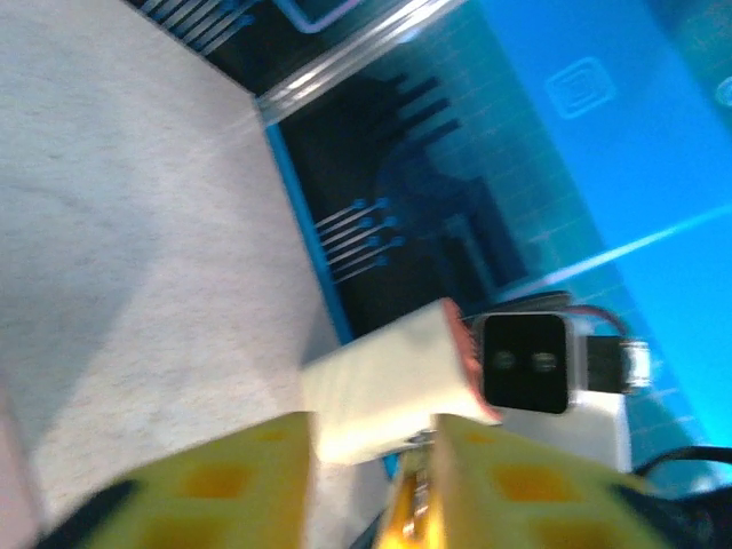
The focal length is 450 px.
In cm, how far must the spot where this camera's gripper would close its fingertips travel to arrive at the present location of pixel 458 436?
2.2

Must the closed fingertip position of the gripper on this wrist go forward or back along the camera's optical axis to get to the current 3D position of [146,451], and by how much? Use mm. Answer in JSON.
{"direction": "forward", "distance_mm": 233}

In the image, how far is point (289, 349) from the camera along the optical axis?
55.7 centimetres

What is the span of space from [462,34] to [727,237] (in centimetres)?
50.0

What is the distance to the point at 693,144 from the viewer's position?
595 millimetres

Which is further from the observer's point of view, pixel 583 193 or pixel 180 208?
pixel 583 193

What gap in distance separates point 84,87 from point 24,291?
0.786 ft

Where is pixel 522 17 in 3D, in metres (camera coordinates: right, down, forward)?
(0.251, -0.411, 0.708)

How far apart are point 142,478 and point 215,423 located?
1.189 ft

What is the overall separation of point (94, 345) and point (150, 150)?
0.245 m

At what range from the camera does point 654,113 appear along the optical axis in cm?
61.8

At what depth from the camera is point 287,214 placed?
2.366 ft

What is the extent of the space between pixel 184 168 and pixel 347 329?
1.196ft

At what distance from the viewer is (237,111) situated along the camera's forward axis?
723mm

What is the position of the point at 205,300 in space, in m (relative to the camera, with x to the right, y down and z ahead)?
(-0.165, 0.027, 0.457)

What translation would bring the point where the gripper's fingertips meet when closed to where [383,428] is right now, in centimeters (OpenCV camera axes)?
(1.8, 13.0, 38.0)

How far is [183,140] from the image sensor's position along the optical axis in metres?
0.547

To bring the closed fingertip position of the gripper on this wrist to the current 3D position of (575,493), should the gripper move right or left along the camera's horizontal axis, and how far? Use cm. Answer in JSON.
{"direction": "right", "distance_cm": 2.8}

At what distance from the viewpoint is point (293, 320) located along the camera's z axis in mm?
596

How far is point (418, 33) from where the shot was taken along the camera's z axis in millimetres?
778

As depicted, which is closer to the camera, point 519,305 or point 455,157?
point 519,305

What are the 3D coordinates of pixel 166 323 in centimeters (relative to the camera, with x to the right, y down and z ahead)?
(-17.9, 4.4, 39.7)

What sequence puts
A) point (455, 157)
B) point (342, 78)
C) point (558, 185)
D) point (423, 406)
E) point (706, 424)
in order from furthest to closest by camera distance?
point (342, 78) → point (455, 157) → point (558, 185) → point (706, 424) → point (423, 406)

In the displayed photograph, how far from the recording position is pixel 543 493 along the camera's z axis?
0.068 meters

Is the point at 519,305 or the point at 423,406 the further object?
the point at 519,305

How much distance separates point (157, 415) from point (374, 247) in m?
0.482

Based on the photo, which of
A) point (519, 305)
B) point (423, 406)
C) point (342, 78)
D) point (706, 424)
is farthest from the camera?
point (342, 78)
